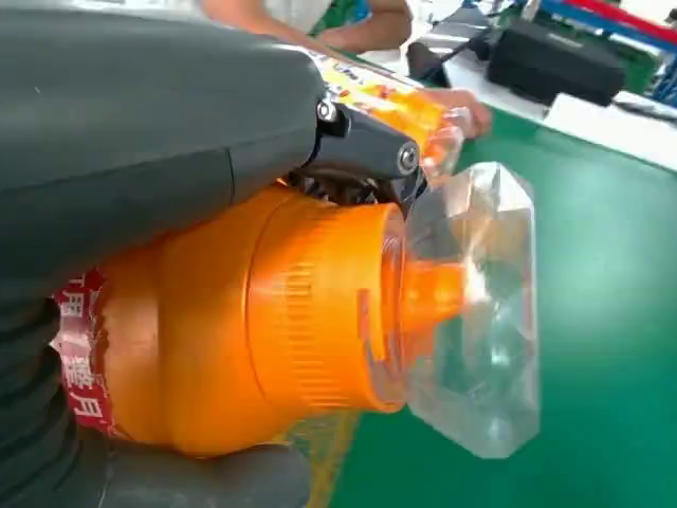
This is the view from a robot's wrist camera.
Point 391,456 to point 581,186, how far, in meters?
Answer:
0.346 m.
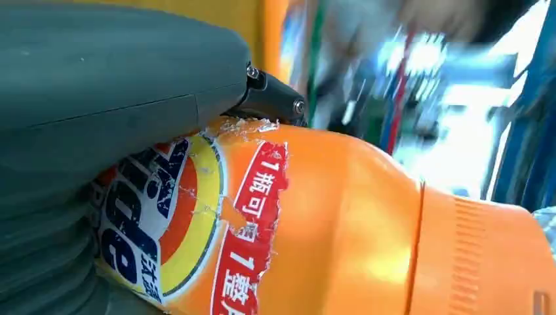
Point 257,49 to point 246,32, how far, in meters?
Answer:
0.040 m.
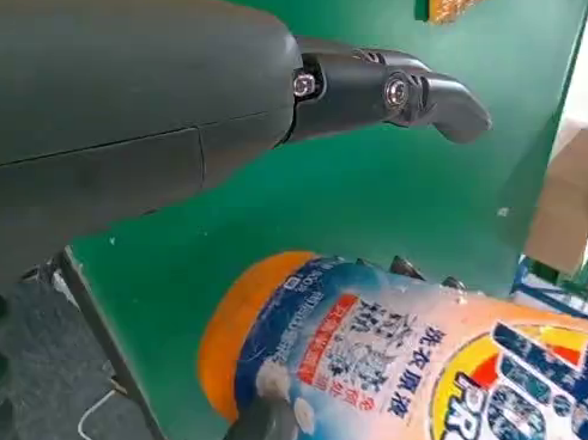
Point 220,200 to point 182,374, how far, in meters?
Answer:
0.132 m.
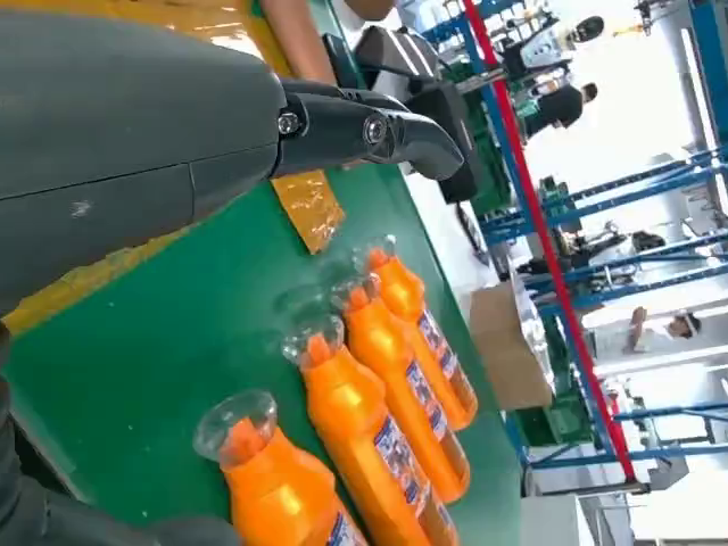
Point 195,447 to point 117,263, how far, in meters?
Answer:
0.131 m.
